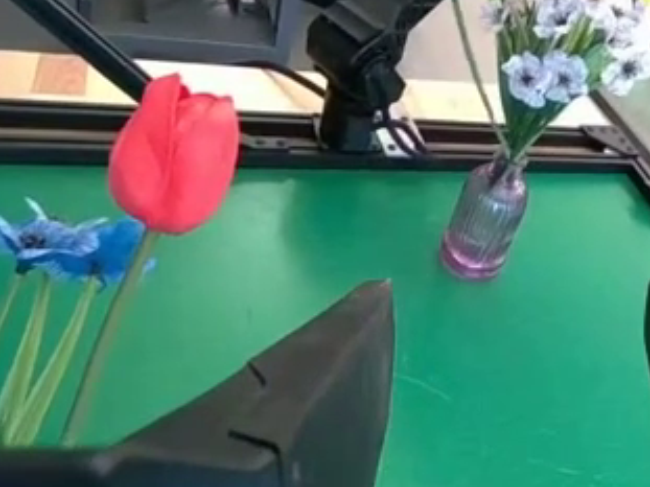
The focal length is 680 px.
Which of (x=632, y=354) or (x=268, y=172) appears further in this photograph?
(x=268, y=172)

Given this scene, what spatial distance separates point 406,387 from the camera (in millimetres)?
545

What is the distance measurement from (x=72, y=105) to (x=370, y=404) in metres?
0.704

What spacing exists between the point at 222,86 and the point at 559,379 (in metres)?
0.495

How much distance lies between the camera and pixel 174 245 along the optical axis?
2.054ft

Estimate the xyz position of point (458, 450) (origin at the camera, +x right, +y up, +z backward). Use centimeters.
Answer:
(10.1, -15.4, -50.7)

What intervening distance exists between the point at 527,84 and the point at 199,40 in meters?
1.939

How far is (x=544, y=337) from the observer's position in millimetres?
597

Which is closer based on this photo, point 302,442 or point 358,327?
point 302,442

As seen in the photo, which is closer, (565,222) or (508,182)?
(508,182)

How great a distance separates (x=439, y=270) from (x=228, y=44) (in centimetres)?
174.2

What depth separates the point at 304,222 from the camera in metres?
0.669

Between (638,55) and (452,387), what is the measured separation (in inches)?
11.71

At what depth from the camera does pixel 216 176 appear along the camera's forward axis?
0.756 ft

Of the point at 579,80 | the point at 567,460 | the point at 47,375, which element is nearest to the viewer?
the point at 47,375

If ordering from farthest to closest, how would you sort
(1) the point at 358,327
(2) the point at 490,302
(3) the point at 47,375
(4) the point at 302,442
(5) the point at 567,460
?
(2) the point at 490,302 > (5) the point at 567,460 > (3) the point at 47,375 > (1) the point at 358,327 > (4) the point at 302,442

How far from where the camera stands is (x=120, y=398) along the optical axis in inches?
20.25

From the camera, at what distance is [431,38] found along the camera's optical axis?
290.7cm

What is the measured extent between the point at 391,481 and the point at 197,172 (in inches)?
13.14

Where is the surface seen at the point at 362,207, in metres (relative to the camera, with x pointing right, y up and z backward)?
(0.040, 0.037, -0.695)

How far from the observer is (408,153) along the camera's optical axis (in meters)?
0.751

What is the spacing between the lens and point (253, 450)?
2.37 inches

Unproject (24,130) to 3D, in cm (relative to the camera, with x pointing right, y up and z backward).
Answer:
(-27.8, 10.8, -69.6)
